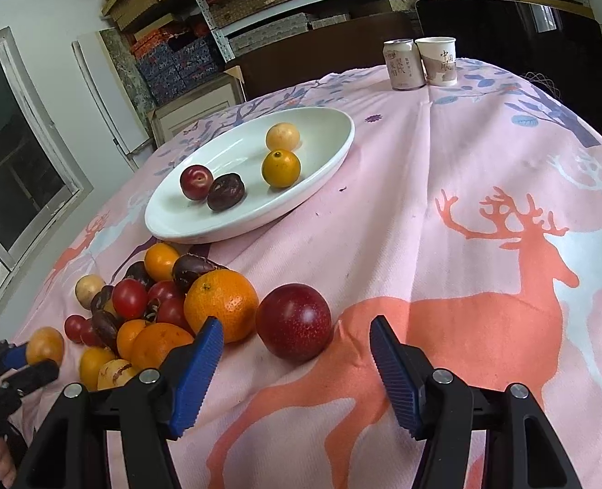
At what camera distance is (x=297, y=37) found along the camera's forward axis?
3.330 feet

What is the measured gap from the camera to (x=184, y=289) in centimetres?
18.2

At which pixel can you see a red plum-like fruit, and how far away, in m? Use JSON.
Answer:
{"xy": [294, 320], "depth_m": 0.128}

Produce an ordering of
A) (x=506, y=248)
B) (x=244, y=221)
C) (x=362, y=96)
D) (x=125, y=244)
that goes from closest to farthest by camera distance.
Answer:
(x=506, y=248) < (x=244, y=221) < (x=125, y=244) < (x=362, y=96)

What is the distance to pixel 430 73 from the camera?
0.380 m

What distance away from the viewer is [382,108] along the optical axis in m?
0.370

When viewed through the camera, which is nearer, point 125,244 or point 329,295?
point 329,295

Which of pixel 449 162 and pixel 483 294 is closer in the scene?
pixel 483 294

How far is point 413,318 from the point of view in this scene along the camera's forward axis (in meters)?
0.135

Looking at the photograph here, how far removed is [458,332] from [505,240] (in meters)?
0.075

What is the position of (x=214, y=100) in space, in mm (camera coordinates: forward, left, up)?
(1240, 431, 726)

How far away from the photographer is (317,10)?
0.983 metres

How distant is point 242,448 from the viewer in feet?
0.350

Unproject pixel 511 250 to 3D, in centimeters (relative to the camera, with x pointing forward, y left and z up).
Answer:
(13.7, -12.8, -0.3)

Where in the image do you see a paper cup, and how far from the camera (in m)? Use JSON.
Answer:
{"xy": [437, 60], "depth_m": 0.350}

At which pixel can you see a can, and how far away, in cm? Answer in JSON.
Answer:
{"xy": [404, 63], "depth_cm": 37.8}

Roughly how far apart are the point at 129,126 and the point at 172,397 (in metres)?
1.745

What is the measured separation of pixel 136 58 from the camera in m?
1.235

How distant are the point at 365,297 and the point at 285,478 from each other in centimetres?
10.0

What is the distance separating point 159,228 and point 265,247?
0.403 feet

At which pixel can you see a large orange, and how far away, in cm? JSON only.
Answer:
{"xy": [222, 306], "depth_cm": 15.0}
